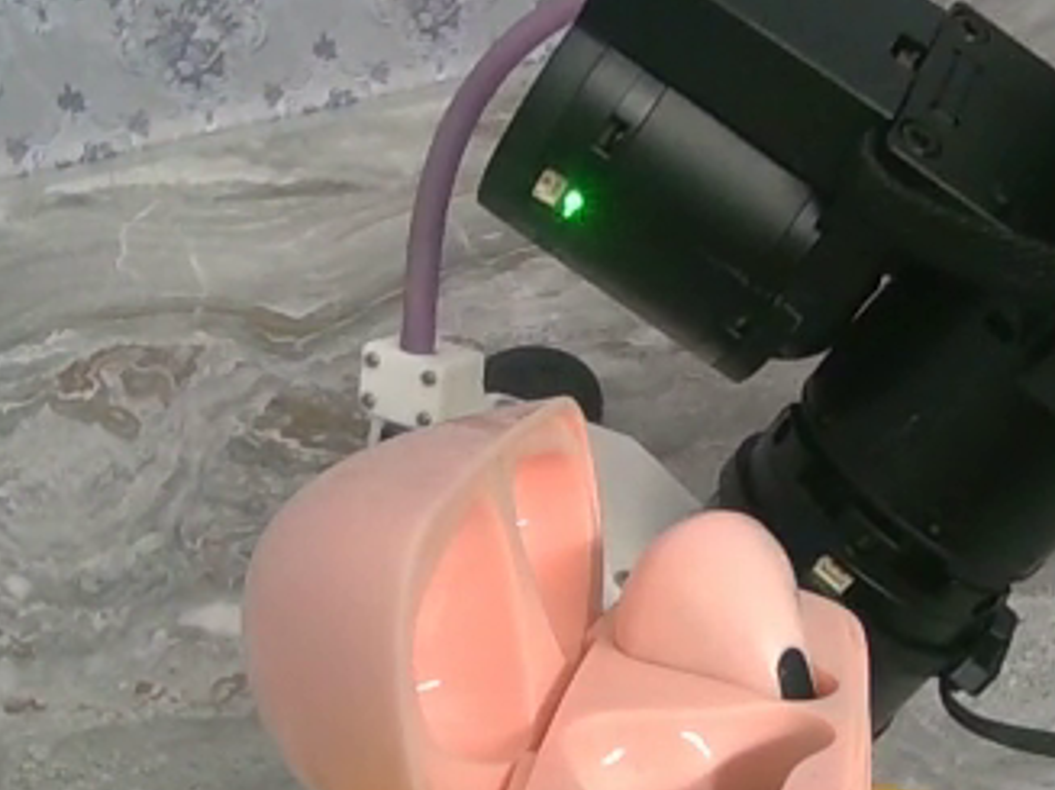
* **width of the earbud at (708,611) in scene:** 12 mm
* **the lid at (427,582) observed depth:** 71 mm
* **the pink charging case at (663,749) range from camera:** 76 mm
